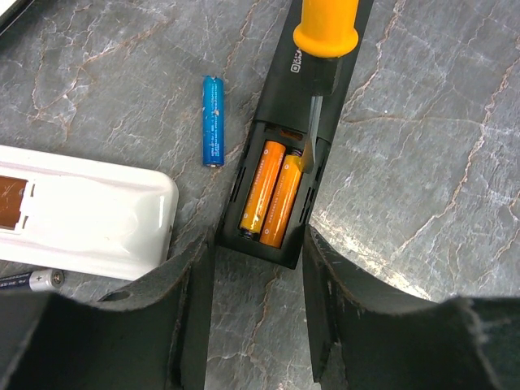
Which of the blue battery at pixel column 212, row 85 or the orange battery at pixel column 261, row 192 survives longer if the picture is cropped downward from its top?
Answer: the orange battery
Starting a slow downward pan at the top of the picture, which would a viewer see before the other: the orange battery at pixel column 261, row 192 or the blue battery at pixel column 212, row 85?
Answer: the blue battery
